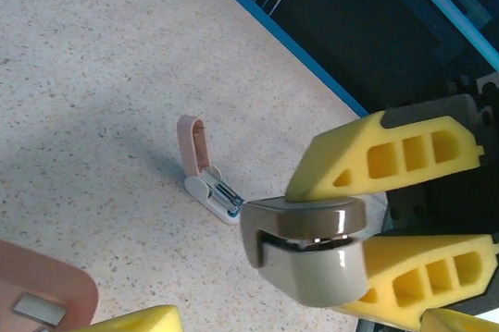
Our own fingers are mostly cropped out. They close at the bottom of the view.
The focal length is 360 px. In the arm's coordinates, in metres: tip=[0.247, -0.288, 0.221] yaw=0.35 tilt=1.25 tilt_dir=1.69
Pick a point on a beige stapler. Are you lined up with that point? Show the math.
Beige stapler: at (309, 256)
Going straight down, the gripper lands: below the image
Offset right in the image ≈ -0.003 m
Offset up in the image ≈ 0.015 m
Image right, in the arm's axes = (cos(yaw), sin(yaw)) = (cos(0.35), sin(0.35)) = (0.939, 0.343)
Image up, in the arm's axes = (-sin(yaw), cos(yaw)) = (-0.343, 0.939)
Move = offset right · image right + offset up · image up = -0.003 · (0.939, 0.343) + 0.015 · (-0.343, 0.939) = (-0.008, 0.013) m
New position = tip + move = (0.247, -0.288) + (-0.008, 0.013) = (0.239, -0.275) m
Length of the move = √((-0.008)² + 0.013²) = 0.015 m
Lined up (within 0.02 m)? 0.015 < 0.02, so yes
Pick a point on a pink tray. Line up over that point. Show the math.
Pink tray: at (55, 284)
Going straight down, the gripper lands: below the image
Offset right in the image ≈ -0.061 m
Offset up in the image ≈ 0.069 m
Image right, in the arm's axes = (cos(yaw), sin(yaw)) = (cos(0.35), sin(0.35)) = (0.939, 0.343)
Image up, in the arm's axes = (-sin(yaw), cos(yaw)) = (-0.343, 0.939)
Move = offset right · image right + offset up · image up = -0.061 · (0.939, 0.343) + 0.069 · (-0.343, 0.939) = (-0.081, 0.044) m
New position = tip + move = (0.247, -0.288) + (-0.081, 0.044) = (0.166, -0.244) m
Length of the move = √((-0.081)² + 0.044²) = 0.092 m
Lined up to begin with (within 0.02 m)? 0.092 ≥ 0.02, so no
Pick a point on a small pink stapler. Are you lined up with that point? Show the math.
Small pink stapler: at (198, 154)
Going straight down, the gripper lands: below the image
Offset right in the image ≈ 0.001 m
Offset up in the image ≈ 0.210 m
Image right, in the arm's axes = (cos(yaw), sin(yaw)) = (cos(0.35), sin(0.35)) = (0.939, 0.343)
Image up, in the arm's axes = (-sin(yaw), cos(yaw)) = (-0.343, 0.939)
Move = offset right · image right + offset up · image up = 0.001 · (0.939, 0.343) + 0.210 · (-0.343, 0.939) = (-0.071, 0.198) m
New position = tip + move = (0.247, -0.288) + (-0.071, 0.198) = (0.176, -0.090) m
Length of the move = √((-0.071)² + 0.198²) = 0.210 m
Lined up (within 0.02 m)? 0.210 ≥ 0.02, so no
